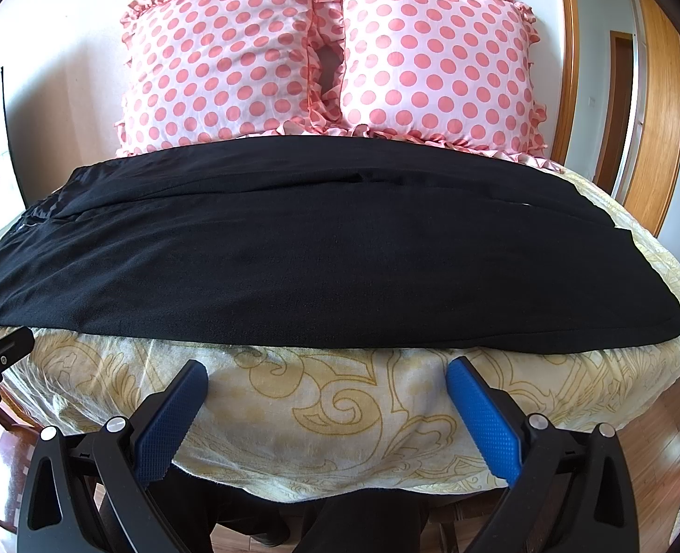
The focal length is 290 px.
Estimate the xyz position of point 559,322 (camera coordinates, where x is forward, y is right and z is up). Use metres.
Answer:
(0.123, 0.122, -0.024)

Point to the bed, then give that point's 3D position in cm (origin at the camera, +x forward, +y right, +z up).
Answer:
(374, 396), at (10.1, 1.3, -4.5)

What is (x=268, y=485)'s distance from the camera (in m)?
0.128

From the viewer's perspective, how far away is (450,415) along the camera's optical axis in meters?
0.097

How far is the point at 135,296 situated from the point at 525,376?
210 mm

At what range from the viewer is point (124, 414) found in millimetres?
91

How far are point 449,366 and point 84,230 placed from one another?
13.22 inches

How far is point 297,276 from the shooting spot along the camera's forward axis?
0.488 ft

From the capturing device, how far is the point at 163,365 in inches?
4.25

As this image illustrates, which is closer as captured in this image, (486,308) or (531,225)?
(486,308)

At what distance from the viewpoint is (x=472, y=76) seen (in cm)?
36.1

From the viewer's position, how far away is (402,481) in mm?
100

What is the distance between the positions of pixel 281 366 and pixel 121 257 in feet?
0.519

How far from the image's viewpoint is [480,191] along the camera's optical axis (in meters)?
0.255

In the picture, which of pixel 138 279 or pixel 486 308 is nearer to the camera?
pixel 486 308

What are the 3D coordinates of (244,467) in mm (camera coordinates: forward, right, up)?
(97, -40, -81)

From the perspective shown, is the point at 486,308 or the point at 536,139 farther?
the point at 536,139

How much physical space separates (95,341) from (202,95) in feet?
1.579
